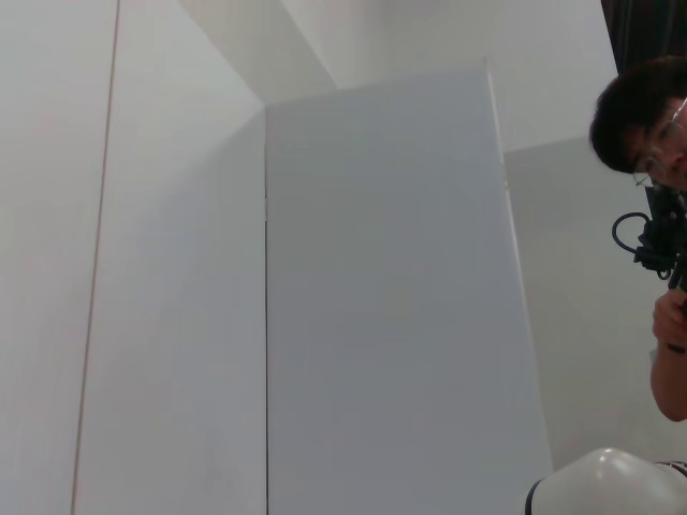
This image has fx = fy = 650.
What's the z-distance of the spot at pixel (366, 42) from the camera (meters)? 2.023 meters
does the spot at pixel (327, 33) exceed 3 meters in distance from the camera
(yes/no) no
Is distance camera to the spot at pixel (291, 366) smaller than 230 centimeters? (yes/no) yes
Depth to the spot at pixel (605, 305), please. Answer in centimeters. 188.6 centimeters
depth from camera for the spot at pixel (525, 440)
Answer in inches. 33.6 inches
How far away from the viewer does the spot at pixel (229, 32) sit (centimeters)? 105.9 centimeters
